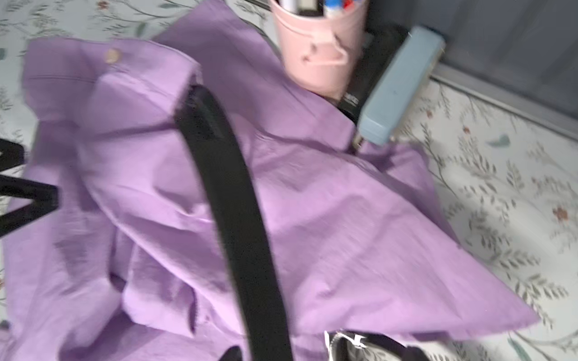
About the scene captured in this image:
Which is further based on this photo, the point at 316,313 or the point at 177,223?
the point at 177,223

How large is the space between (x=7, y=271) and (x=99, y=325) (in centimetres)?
10.3

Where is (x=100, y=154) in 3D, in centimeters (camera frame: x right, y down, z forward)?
(-14.8, -1.8, 26.5)

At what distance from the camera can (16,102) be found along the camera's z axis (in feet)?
1.365

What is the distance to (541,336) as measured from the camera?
252 mm

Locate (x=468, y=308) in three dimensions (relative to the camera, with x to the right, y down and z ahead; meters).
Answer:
(0.136, 0.090, 0.210)

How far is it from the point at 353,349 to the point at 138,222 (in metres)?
0.214

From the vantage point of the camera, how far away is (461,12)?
1.012 feet

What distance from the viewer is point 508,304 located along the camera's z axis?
204mm

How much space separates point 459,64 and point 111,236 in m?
0.407

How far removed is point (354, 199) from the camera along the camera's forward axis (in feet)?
0.865

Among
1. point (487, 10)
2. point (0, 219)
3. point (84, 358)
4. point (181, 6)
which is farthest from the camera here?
point (181, 6)

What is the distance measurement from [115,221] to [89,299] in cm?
5.6

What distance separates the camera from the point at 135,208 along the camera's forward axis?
0.261m

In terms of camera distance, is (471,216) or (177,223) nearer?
(177,223)

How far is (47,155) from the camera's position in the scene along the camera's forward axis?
0.309m

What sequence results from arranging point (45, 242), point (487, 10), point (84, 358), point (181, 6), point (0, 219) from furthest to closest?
1. point (181, 6)
2. point (487, 10)
3. point (45, 242)
4. point (84, 358)
5. point (0, 219)

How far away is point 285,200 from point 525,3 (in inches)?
11.22

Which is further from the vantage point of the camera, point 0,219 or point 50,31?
point 50,31

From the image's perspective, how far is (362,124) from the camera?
0.288m

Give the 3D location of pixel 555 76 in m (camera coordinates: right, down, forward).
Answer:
(0.294, -0.107, 0.302)

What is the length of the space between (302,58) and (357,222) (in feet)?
0.511

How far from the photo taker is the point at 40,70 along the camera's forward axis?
31.9 cm
